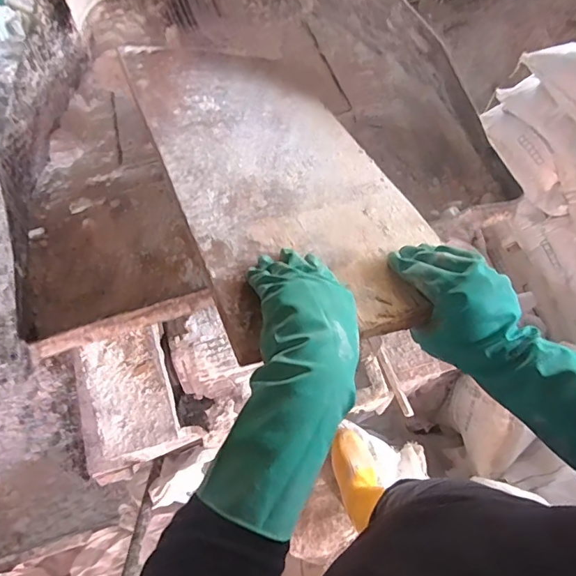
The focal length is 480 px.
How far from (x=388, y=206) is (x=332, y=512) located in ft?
3.41

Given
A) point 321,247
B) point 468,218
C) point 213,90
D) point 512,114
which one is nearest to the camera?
point 321,247

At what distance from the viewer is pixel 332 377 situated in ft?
1.18

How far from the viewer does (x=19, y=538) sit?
215.7 centimetres

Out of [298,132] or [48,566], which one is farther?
[48,566]

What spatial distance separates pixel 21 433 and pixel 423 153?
2388 mm

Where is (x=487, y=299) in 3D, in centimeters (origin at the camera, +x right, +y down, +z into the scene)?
(19.3, 1.2, 45.9)

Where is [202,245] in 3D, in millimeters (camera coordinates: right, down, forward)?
(-89, -43, 507)

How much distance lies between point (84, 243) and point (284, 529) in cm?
56.6

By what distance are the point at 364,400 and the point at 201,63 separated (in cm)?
94.6

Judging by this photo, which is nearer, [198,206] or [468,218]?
[198,206]

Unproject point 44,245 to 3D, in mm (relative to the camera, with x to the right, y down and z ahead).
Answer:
(-365, -63, 732)

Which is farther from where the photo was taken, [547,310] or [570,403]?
[547,310]

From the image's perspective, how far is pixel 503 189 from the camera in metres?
0.71

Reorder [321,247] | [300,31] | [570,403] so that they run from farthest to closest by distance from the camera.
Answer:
[300,31], [321,247], [570,403]

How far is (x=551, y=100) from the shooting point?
6.030ft

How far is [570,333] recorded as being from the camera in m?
1.94

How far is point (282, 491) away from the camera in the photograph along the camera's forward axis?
0.32 m

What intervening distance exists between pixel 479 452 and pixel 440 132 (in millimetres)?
1254

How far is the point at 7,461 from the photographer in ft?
7.60

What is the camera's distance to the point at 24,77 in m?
0.74

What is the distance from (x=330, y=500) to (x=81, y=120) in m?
1.13

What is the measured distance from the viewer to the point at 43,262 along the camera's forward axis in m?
0.71
